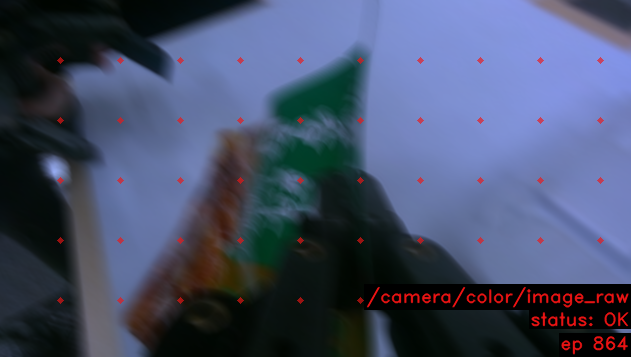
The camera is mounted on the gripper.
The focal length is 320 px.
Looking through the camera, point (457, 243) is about 22.7cm away.
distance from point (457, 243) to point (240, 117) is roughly 21.8cm
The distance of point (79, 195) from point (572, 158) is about 41.2cm.
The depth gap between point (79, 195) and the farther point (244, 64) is 7.3cm.
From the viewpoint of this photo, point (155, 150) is 29.7cm away.
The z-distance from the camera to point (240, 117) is 31.0cm.
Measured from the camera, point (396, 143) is 27.8cm away.
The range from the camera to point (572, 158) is 25.8cm.
